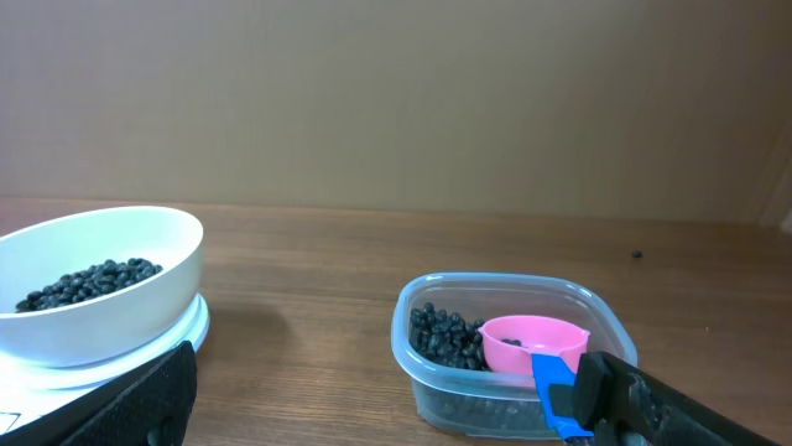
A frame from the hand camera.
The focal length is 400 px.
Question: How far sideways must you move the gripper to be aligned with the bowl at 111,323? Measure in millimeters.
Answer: 189 mm left

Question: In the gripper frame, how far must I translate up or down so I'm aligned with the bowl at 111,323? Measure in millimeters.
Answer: 102 mm down

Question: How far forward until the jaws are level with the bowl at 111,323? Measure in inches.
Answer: ~5.6 in

